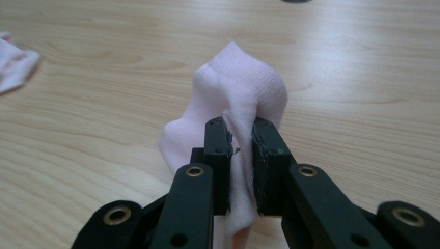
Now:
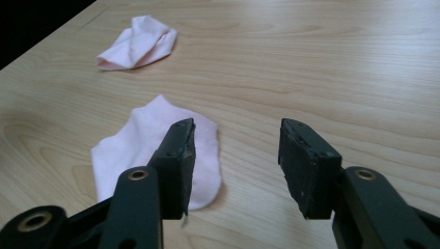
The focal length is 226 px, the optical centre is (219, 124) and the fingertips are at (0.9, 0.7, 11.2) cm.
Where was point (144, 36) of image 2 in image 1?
out of view
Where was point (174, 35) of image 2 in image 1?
[34, 61]
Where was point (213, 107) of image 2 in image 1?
[46, 160]
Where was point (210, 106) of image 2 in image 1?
[42, 159]
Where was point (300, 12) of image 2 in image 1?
[172, 45]
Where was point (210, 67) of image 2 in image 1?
[61, 106]
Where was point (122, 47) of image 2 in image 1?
out of view
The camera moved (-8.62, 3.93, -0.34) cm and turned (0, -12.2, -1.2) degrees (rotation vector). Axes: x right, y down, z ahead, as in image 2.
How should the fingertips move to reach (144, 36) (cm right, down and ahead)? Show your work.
Match in image 1: out of view, so can't triangulate
Depth ≈ 27.3 cm
Right of the camera = (x - centre x) × depth / focal length = (144 - 219) × 27.3 / 226 = -9.1 cm
Down from the camera = (y - centre y) × depth / focal length = (36 - 124) × 27.3 / 226 = -10.6 cm
Offset = (right, down, depth) - fingertips = (-9.1, -10.6, 27.3) - (0.9, 0.7, 11.2) = (-10.0, -11.3, 16.1) cm
Is that point where the fingertips would close? no
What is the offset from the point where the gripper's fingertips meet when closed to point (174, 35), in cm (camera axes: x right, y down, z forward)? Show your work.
Match in image 1: (34, 61)
Lens distortion: small
Corrected for the turn = (34, 61) rotated by (0, 12.2, 1.2) degrees = (104, 66)
Disparity in x = 104 - 174 = -70 px
Pixels from centre = 104 - 219 = -115 px
Depth = (focal length × move right - pixels from centre × move ahead) / disparity = (226 × (-8.62) - (-115) × (-0.34)) / (-70) = (-1948.12 - 39.1) / (-70) = -1987.22 / (-70) = 28.4 cm
Right of the camera = (x - centre x) × depth / focal length = (174 - 219) × 28.4 / 226 = -5.7 cm
Down from the camera = (y - centre y) × depth / focal length = (35 - 124) × 28.4 / 226 = -11.2 cm
Offset = (right, down, depth) - fingertips = (-5.7, -11.2, 28.4) - (0.9, 0.7, 11.2) = (-6.6, -11.9, 17.2) cm
Is that point where the fingertips would close? no
